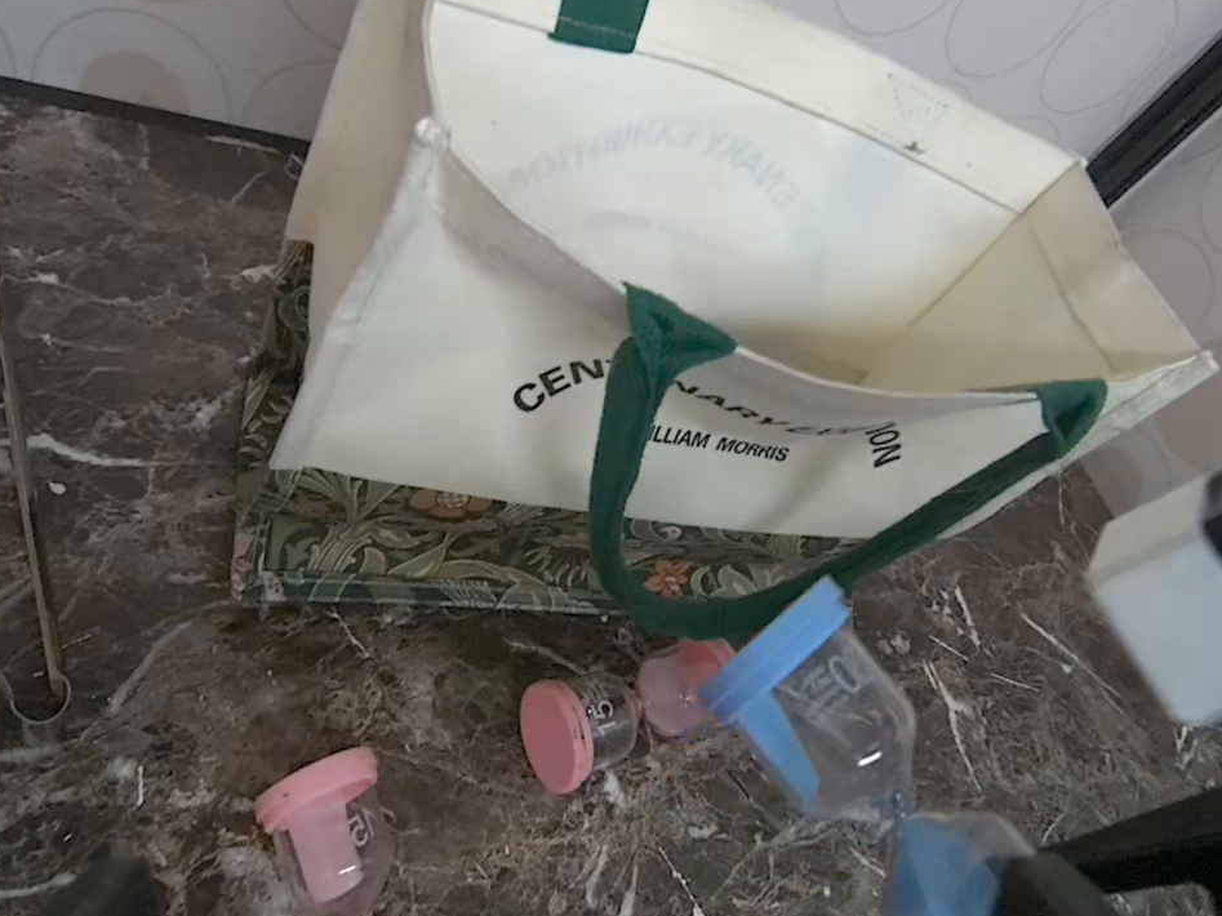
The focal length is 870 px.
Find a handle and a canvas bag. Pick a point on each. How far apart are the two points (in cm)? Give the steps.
Handle: at (674, 341), depth ~ 23.1 cm
Canvas bag: at (630, 190), depth ~ 39.7 cm
Gap in the image plane ~ 7.8 cm
Depth gap = 39.7 - 23.1 = 16.6 cm
Straight-line distance = sqrt(gap in the image plane**2 + depth gap**2) = sqrt(7.8**2 + 16.6**2) = 18.3 cm
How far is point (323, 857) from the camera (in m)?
0.30
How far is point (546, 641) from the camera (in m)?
0.41
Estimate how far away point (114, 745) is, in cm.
31.2
